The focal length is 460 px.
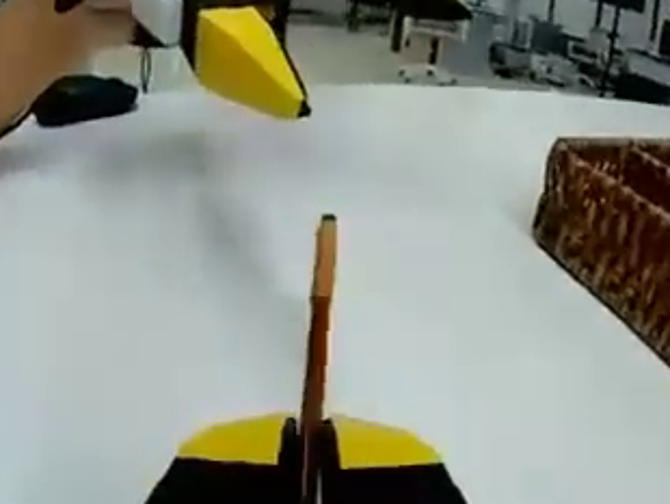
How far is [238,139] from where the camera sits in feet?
1.042

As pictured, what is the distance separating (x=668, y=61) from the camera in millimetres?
3193

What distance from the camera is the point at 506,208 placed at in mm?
256

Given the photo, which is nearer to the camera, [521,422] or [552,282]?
[521,422]

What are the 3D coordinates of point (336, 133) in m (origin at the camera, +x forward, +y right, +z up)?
(0.342, 0.001, 0.090)

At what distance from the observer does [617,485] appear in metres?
0.108

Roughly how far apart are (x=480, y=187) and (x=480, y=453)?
0.630ft

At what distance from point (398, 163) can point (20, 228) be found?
0.235m

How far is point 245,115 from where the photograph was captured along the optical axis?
368mm

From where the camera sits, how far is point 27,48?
200 mm

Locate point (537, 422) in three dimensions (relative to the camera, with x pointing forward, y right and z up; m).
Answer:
(0.131, 0.066, -0.056)

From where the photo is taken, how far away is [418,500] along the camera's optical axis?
0.076 metres

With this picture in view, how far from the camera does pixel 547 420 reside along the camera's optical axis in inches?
5.20

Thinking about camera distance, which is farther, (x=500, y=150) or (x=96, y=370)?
(x=500, y=150)

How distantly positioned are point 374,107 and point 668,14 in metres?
5.278

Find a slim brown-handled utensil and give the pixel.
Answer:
[318,336]

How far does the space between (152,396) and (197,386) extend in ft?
0.049

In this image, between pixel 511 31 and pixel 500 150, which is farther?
pixel 511 31
